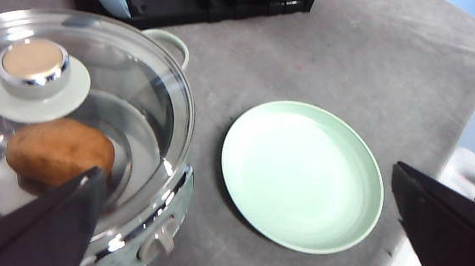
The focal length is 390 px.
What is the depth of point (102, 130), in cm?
44.0
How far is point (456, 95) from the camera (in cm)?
66.9
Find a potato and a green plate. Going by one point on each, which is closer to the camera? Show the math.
Potato: at (50, 152), depth ≈ 33.2 cm
Green plate: at (303, 179), depth ≈ 48.8 cm
Compare the depths: 33.2 < 48.8
Answer: potato
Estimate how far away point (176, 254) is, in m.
0.396
